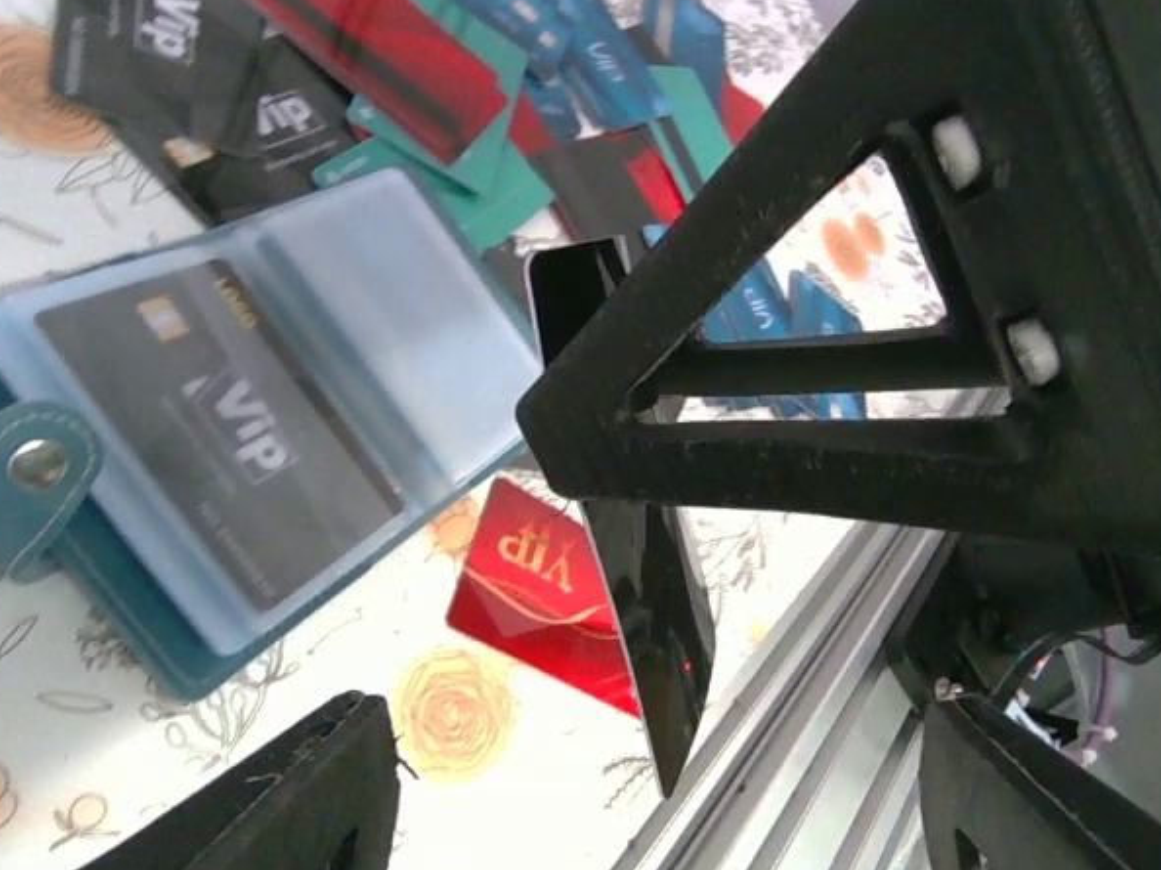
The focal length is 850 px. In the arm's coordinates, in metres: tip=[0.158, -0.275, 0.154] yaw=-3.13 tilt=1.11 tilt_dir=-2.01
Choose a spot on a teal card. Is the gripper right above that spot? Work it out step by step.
Teal card: pixel (473, 169)
Going straight down, the gripper lands at: (246, 820)
Error right in the image ≈ 0.030 m
Error up in the image ≈ 0.219 m
Image right, in the arm's axes = (cos(yaw), sin(yaw)) = (cos(-3.13), sin(-3.13)) = (-1.000, -0.012)
Image up, in the arm's axes = (-sin(yaw), cos(yaw)) = (0.012, -1.000)
Move = error right × image right + error up × image up = 0.030 × (-1.000, -0.012) + 0.219 × (0.012, -1.000) = (-0.027, -0.219) m
Target = tip + move = (0.158, -0.275) + (-0.027, -0.219) = (0.131, -0.494) m
Length of the move = √((-0.027)² + (-0.219)²) = 0.221 m
Lined up (within 0.02 m)? 0.221 ≥ 0.02, so no
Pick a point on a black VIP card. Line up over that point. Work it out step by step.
Black VIP card: pixel (178, 358)
Going straight down, the gripper lands at: (246, 820)
Error right in the image ≈ -0.044 m
Error up in the image ≈ 0.103 m
Image right, in the arm's axes = (cos(yaw), sin(yaw)) = (cos(-3.13), sin(-3.13)) = (-1.000, -0.012)
Image up, in the arm's axes = (-sin(yaw), cos(yaw)) = (0.012, -1.000)
Move = error right × image right + error up × image up = -0.044 × (-1.000, -0.012) + 0.103 × (0.012, -1.000) = (0.045, -0.102) m
Target = tip + move = (0.158, -0.275) + (0.045, -0.102) = (0.203, -0.377) m
Length of the move = √(0.045² + (-0.102)²) = 0.111 m
Already lined up (within 0.02 m)? 0.111 ≥ 0.02, so no
